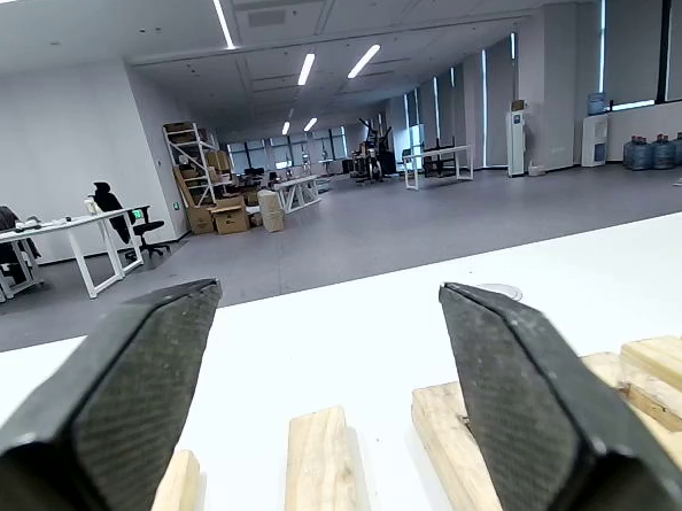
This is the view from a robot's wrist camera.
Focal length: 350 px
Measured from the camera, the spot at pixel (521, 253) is 0.506m away.
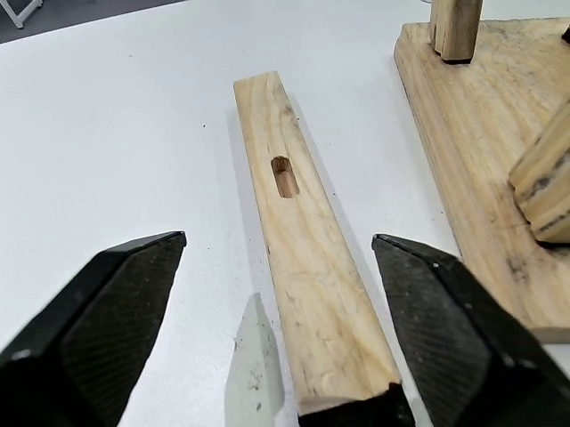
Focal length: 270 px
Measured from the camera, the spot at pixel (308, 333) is 0.100m away.
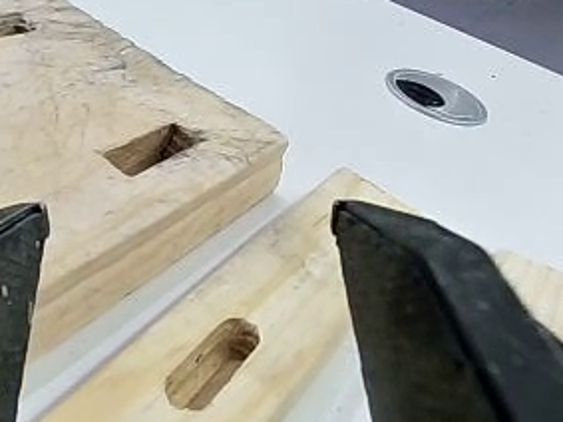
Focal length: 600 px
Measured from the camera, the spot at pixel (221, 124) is 0.216m away.
